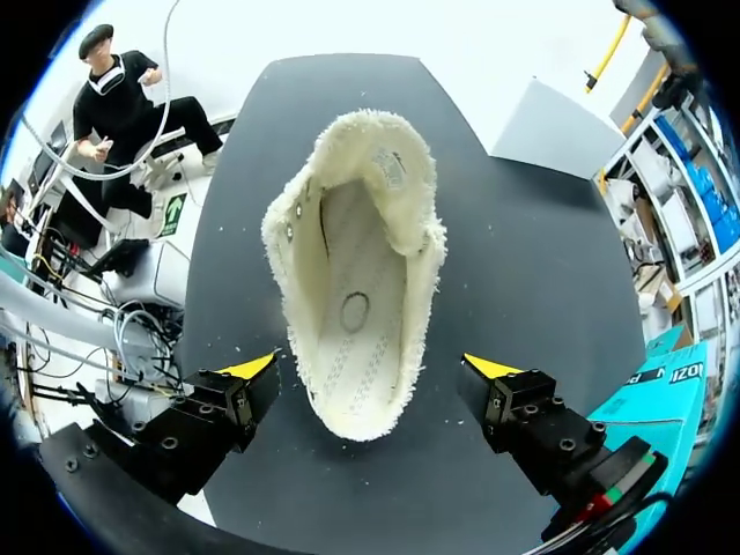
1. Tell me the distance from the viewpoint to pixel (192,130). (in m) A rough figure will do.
0.85 metres
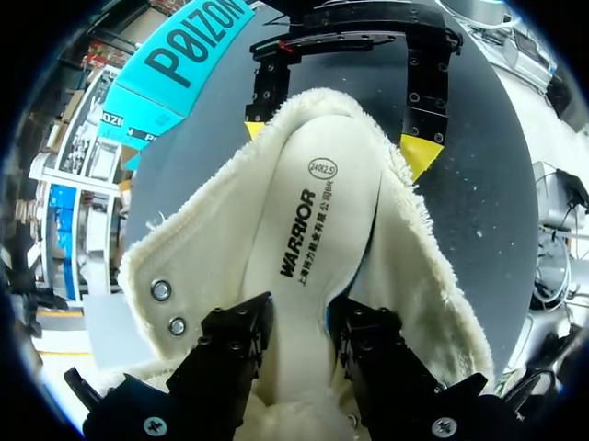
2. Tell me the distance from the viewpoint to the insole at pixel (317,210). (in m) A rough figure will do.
0.10 metres
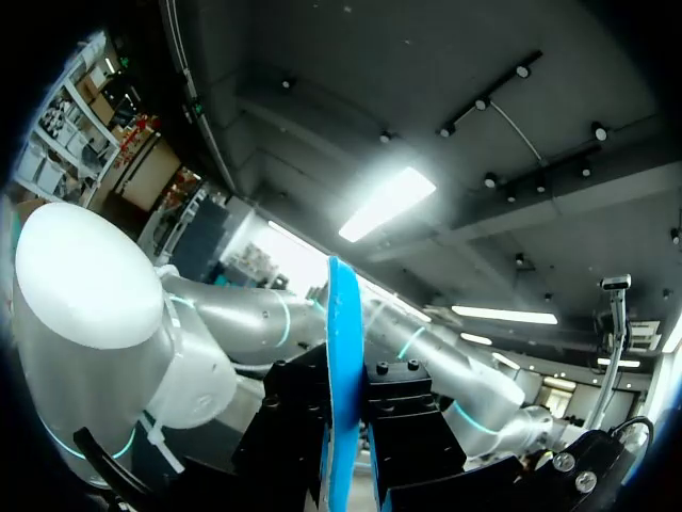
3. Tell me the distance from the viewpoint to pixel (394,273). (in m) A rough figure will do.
4.70 metres
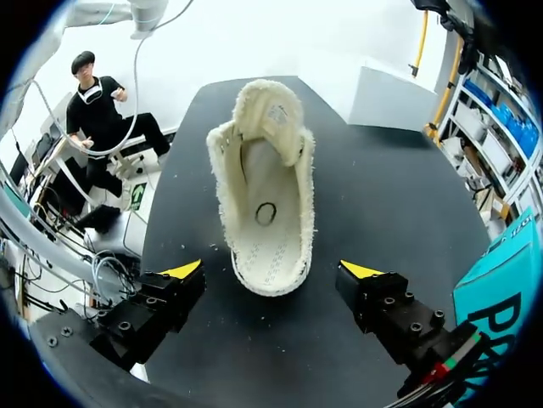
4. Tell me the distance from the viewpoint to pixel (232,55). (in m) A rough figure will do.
1.05 metres
